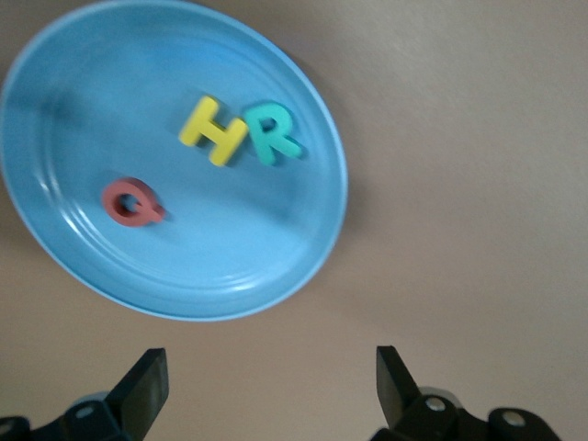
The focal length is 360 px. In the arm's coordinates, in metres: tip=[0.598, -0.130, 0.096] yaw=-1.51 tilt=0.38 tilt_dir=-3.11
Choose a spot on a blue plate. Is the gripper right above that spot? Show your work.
Blue plate: pixel (103, 91)
Where the gripper would land: (280, 247)
Gap right in the picture ≈ -0.097 m
Gap up in the picture ≈ 0.101 m
Picture right, in the arm's axes = (cos(yaw), sin(yaw)) = (cos(-1.51), sin(-1.51)) = (0.061, -0.998)
Picture up, in the arm's axes = (-sin(yaw), cos(yaw)) = (0.998, 0.061)
Move = gap right × picture right + gap up × picture up = -0.097 × (0.061, -0.998) + 0.101 × (0.998, 0.061) = (0.095, 0.103) m
New position = tip + move = (0.598, -0.130) + (0.095, 0.103) = (0.693, -0.027) m
Distance to move = √(0.095² + 0.103²) = 0.140 m
Lined up (within 0.02 m)? 0.140 ≥ 0.02, so no
